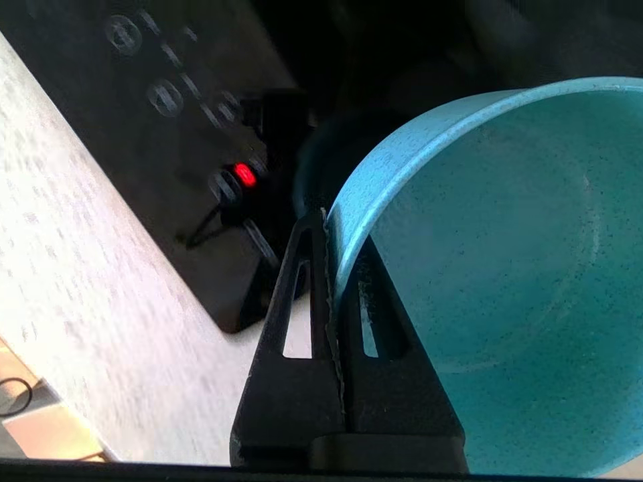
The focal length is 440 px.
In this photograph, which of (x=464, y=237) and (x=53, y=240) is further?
(x=53, y=240)

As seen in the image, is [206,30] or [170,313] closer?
[206,30]

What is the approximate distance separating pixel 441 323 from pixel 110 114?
16.7 cm

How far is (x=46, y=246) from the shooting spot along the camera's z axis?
0.671 ft

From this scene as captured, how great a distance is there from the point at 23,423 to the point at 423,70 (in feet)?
3.524

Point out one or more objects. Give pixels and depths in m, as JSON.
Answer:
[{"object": "speckled light blue bowl", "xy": [531, 267], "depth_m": 0.168}, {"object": "stove", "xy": [175, 134], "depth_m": 0.194}]

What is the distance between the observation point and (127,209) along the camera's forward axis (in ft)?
0.672

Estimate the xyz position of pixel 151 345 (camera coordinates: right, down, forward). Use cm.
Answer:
(-9.2, 5.6, 22.6)

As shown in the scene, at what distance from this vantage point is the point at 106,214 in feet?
0.669

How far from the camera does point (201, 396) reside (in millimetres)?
237

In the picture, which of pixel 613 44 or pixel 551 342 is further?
pixel 613 44

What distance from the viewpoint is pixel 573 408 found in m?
0.157

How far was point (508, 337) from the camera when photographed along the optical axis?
0.176 m

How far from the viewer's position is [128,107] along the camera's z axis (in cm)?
18.8

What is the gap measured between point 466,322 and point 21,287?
21.3cm

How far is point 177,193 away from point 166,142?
24mm

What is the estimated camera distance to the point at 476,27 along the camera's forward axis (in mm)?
198

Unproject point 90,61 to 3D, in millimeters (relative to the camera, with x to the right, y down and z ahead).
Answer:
(-101, -78, 181)
